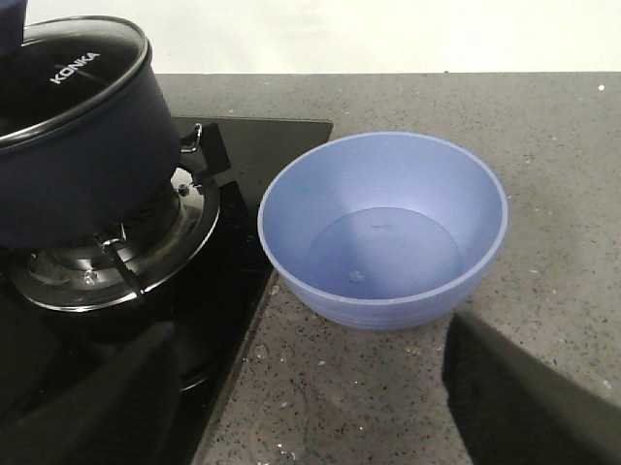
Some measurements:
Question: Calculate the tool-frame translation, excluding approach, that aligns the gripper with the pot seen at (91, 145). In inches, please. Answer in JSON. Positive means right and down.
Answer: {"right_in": -5.1, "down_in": -0.6}

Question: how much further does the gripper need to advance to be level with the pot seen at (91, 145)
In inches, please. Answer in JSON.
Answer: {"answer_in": 7.2}

